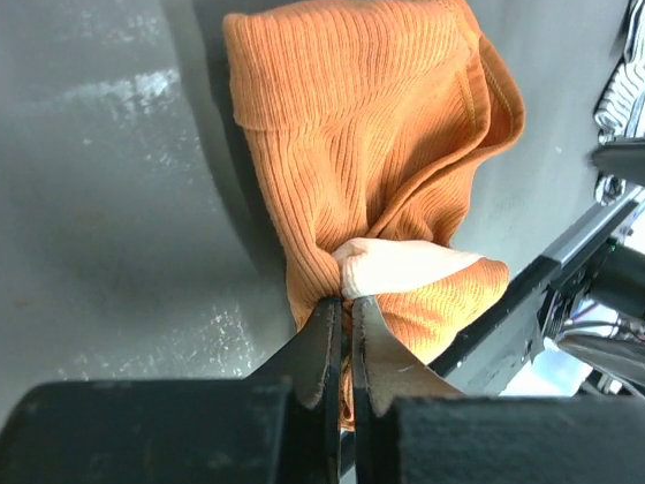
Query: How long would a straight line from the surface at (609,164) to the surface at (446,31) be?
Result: roughly 11.5 cm
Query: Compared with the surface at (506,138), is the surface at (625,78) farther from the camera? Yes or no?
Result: yes
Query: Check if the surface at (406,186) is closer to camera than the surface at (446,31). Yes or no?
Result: no
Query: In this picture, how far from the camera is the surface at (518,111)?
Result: roughly 14.6 cm
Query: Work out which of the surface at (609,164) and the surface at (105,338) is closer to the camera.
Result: the surface at (105,338)
